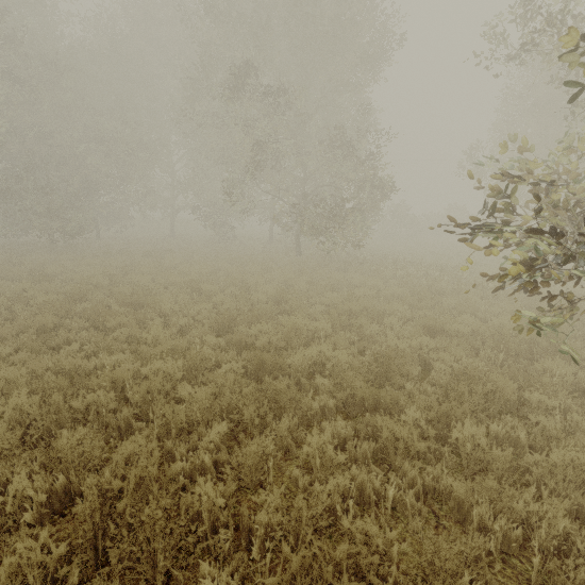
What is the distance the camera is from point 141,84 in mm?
22695

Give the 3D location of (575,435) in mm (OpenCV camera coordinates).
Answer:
(3804, 1918, 4500)

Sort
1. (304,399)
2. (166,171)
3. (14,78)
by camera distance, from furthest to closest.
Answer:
(166,171) → (14,78) → (304,399)

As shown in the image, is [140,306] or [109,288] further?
[109,288]

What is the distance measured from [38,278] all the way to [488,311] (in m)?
14.7

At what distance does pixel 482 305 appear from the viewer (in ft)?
31.4

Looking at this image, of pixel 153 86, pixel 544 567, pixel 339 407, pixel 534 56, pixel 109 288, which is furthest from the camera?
pixel 153 86

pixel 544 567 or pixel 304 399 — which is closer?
pixel 544 567

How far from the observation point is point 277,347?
6.91 m

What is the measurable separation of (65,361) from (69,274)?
9.11m

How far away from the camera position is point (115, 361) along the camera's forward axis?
6.43 m

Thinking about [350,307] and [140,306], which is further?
[140,306]

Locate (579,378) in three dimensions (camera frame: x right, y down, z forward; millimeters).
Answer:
(4907, 1465, 5733)

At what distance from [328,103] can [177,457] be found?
20746 millimetres

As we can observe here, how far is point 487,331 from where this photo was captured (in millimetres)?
7909

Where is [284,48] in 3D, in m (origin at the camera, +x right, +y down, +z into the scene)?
(-0.38, -12.20, 16.95)

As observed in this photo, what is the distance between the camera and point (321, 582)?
2582 millimetres

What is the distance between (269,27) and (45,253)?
16621 millimetres

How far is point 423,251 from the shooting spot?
21866mm

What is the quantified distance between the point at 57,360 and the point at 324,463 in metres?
5.44

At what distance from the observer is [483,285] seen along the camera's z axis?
444 inches

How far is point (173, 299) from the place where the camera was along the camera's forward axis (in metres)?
10.8

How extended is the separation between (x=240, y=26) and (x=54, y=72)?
10177 millimetres
